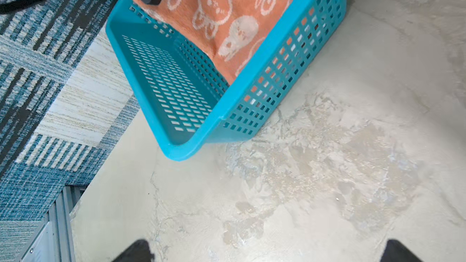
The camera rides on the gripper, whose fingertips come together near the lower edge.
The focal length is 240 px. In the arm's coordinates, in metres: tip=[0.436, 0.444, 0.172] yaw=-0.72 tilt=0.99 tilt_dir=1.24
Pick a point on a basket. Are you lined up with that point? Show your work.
Basket: pixel (188, 94)
Going straight down, the gripper lands at: (351, 242)
Error right in the image ~ -0.184 m
Error up in the image ~ 0.172 m
Image right, in the arm's axes = (cos(yaw), sin(yaw)) = (cos(-0.72), sin(-0.72)) = (0.752, -0.659)
Image up, in the arm's axes = (-sin(yaw), cos(yaw)) = (0.659, 0.752)
Move = error right * image right + error up * image up = -0.184 * (0.752, -0.659) + 0.172 * (0.659, 0.752) = (-0.025, 0.251) m
Goal = tip + move = (0.436, 0.444) + (-0.025, 0.251) = (0.411, 0.695) m
Distance to move = sqrt((-0.025)**2 + 0.251**2) = 0.252 m
Lined up (within 0.02 m)? 0.252 >= 0.02, so no
